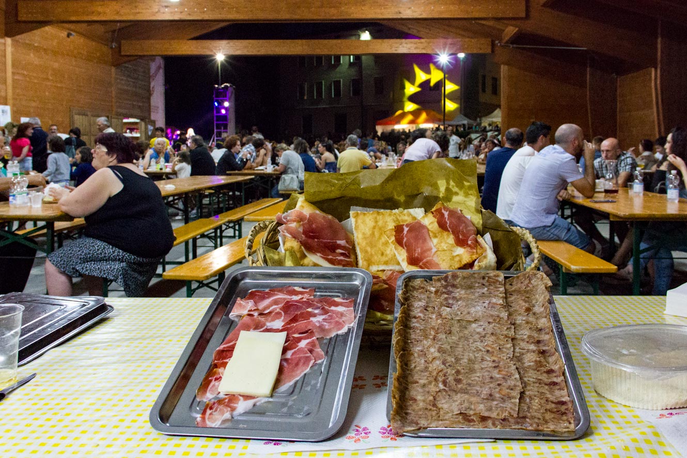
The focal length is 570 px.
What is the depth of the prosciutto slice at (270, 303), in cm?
115.1
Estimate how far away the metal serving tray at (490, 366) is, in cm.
80.3
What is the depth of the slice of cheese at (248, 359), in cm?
93.6
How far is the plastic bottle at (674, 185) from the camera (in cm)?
416.0
